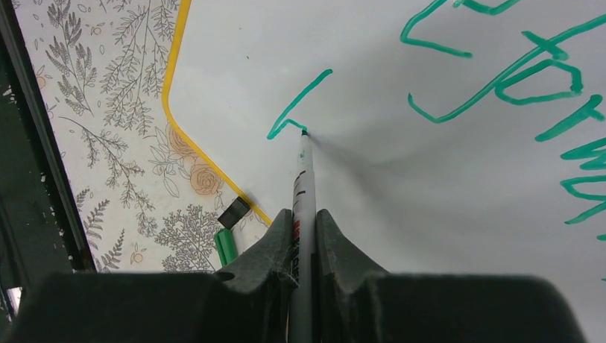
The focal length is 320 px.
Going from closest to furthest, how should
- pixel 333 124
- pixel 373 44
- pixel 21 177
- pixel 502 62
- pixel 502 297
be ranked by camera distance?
pixel 502 297
pixel 502 62
pixel 373 44
pixel 333 124
pixel 21 177

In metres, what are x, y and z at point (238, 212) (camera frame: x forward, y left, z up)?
(0.245, 0.049, -0.031)

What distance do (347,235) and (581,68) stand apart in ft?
0.479

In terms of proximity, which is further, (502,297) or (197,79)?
(197,79)

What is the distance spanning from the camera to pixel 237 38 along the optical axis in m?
0.177

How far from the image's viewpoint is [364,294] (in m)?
0.039

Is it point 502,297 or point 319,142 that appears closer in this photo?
point 502,297

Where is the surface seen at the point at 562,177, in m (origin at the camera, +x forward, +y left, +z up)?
(0.126, -0.103, -0.003)

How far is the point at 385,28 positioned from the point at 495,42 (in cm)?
4.2

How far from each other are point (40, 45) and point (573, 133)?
1.242 feet

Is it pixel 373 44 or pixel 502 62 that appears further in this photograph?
pixel 373 44

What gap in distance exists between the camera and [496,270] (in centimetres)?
16.3

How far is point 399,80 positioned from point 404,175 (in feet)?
0.161

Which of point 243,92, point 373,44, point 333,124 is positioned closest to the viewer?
point 373,44

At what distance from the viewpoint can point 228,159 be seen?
0.238 m

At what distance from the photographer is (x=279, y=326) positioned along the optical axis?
0.251 feet

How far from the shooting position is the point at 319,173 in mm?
197

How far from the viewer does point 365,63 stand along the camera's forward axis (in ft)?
0.479

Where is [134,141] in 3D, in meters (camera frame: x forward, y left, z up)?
(0.281, 0.146, 0.026)

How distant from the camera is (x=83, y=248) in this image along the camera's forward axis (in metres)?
0.280

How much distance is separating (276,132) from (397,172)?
0.251ft

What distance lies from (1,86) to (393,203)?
340 millimetres

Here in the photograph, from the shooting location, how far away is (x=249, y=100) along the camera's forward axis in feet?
0.641
